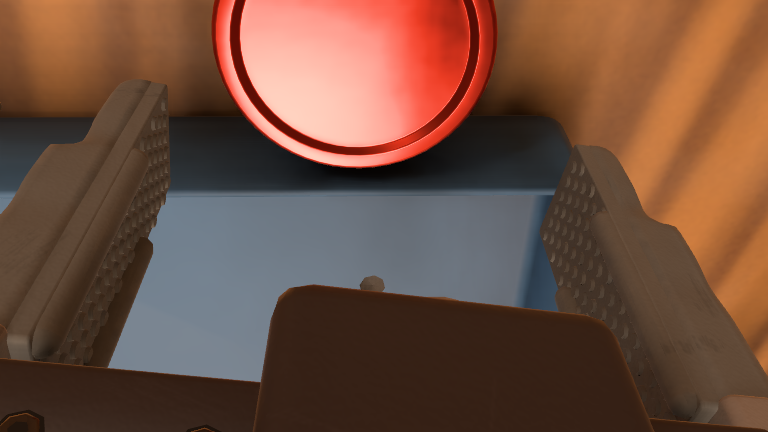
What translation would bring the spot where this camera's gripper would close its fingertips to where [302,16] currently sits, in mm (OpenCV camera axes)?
(-17, -38, 6)

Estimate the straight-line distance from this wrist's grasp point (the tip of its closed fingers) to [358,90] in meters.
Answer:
0.03

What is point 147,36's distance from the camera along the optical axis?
21.7 centimetres

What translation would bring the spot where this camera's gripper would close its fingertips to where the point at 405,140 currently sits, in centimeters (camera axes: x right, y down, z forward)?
(1.0, -0.9, 2.9)

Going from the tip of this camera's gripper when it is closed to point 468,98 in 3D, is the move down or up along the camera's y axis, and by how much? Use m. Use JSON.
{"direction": "up", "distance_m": 0.019}

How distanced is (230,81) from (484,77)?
0.07 m

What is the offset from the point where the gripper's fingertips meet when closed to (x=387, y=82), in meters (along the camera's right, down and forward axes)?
(0.004, -0.024, 0.018)

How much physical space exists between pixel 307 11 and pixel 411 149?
49 mm

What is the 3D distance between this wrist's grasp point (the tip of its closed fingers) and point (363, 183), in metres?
0.04

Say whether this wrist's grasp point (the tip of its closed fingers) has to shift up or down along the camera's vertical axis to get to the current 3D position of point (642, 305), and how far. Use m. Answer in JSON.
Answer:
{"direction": "down", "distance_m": 0.028}

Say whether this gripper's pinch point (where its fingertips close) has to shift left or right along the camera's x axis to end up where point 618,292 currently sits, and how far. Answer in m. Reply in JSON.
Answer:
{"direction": "right", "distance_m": 0.047}

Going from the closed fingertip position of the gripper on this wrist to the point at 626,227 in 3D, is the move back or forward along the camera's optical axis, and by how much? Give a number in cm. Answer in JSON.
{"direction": "back", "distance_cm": 2.8}

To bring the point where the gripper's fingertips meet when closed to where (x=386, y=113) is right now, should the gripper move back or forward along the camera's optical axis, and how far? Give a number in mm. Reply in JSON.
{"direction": "forward", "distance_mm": 24}

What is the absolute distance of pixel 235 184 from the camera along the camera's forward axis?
0.20m

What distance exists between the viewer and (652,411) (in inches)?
4.23

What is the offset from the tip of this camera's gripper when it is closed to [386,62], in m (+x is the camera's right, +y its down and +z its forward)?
(0.004, -0.028, 0.014)

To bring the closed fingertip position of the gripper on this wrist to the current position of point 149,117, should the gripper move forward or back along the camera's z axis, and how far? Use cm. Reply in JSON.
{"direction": "back", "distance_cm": 2.6}

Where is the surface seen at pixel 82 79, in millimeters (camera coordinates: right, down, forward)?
(-105, -48, 226)

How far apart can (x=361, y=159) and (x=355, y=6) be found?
0.04m

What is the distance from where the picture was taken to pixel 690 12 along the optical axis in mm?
216
